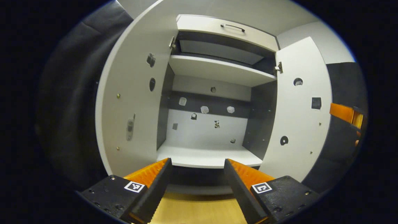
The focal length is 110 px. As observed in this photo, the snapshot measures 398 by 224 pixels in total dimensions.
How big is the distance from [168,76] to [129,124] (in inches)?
14.10

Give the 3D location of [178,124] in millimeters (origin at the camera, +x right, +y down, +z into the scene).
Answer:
(-117, 83, 634)

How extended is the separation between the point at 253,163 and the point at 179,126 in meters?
0.454

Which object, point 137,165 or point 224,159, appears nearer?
point 137,165

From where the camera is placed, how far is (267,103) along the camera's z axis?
472 millimetres

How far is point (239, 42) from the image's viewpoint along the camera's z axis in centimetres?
39.1

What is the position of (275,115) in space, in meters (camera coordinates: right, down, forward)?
(0.325, 0.017, 0.397)

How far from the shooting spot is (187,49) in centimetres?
55.6

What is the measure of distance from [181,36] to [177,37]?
0.075 ft

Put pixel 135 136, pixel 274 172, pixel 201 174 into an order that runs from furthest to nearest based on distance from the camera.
pixel 201 174, pixel 274 172, pixel 135 136

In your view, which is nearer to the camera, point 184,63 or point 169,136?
point 184,63

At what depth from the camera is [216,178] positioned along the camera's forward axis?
487 millimetres

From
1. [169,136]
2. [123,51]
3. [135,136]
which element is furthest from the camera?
[169,136]

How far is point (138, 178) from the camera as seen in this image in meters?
0.081

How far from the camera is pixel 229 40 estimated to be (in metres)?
0.391

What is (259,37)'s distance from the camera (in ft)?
1.215

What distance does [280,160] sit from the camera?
0.287 metres

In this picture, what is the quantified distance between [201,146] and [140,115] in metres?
0.458

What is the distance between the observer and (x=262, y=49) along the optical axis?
15.75 inches

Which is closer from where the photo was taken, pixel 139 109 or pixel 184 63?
pixel 139 109

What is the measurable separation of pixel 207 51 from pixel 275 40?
16.51 inches

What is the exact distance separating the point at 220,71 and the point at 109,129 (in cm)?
47.4

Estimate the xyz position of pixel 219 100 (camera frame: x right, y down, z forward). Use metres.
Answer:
(0.119, -0.077, 0.646)
